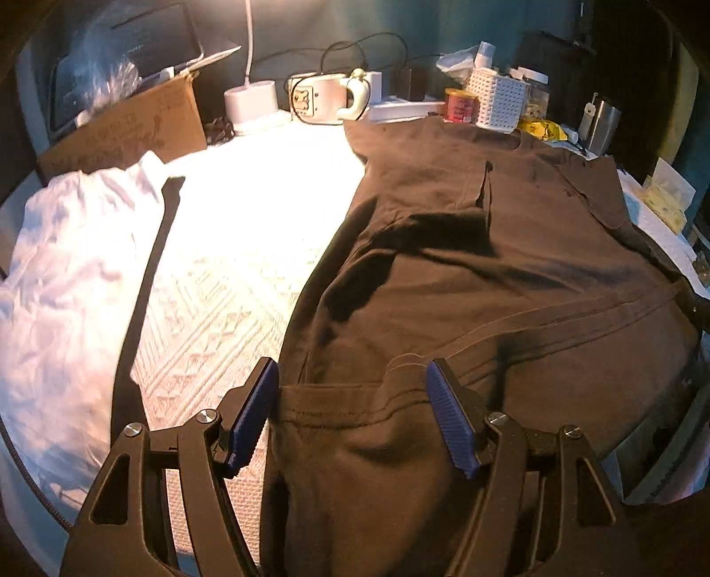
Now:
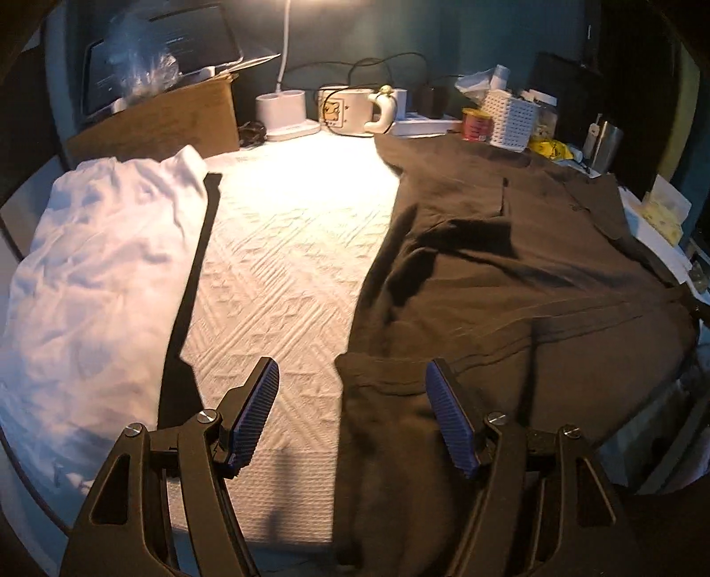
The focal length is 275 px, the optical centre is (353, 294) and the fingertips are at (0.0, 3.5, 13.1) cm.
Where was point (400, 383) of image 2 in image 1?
[332, 415]
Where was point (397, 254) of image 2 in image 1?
[345, 258]
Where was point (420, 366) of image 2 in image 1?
[357, 397]
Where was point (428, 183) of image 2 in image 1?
[396, 171]
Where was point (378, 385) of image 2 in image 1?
[302, 418]
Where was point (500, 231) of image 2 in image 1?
[475, 226]
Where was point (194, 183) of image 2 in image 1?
[152, 191]
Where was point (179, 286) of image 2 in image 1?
[130, 304]
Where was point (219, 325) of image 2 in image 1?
[163, 344]
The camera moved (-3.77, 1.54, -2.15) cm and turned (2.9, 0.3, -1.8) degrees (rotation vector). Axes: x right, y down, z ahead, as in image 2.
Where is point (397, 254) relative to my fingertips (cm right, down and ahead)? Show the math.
Match in image 1: (345, 258)
Lens distortion: small
With the camera's turn undone = (345, 258) rotated by (-2.9, -0.3, 1.8) degrees = (345, 272)
Disparity in x = 345 - 397 = -52 px
Pixels from centre = 345 - 353 = -8 px
Depth = (focal length * move right - pixels from centre * move ahead) / disparity = (275 * (-3.77) - (-8) * (-2.15)) / (-52) = (-1036.75 - 17.2) / (-52) = -1053.95 / (-52) = 20.3 cm
Right of the camera = (x - centre x) * depth / focal length = (397 - 353) * 20.3 / 275 = 3.2 cm
Down from the camera = (y - centre y) * depth / focal length = (254 - 294) * 20.3 / 275 = -3.0 cm
From the fingertips = (right, down, depth) - fingertips = (3.2, -3.0, 20.3) - (0.0, 3.5, 13.1) = (3.2, -6.5, 7.2) cm
Between the fingers? no
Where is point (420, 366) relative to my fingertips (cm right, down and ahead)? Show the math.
Match in image 1: (357, 397)
Lens distortion: small
With the camera's turn undone = (357, 397) rotated by (-2.9, -0.3, 1.8) degrees = (352, 413)
Disparity in x = 352 - 420 = -68 px
Pixels from centre = 352 - 353 = -1 px
Depth = (focal length * move right - pixels from centre * move ahead) / disparity = (275 * (-3.77) - (-1) * (-2.15)) / (-68) = (-1036.75 - 2.15) / (-68) = -1038.9 / (-68) = 15.3 cm
Right of the camera: about 3.9 cm
Down from the camera: about 4.2 cm
From the fingertips = (right, down, depth) - fingertips = (3.9, 4.2, 15.3) - (0.0, 3.5, 13.1) = (3.9, 0.7, 2.2) cm
Between the fingers? no
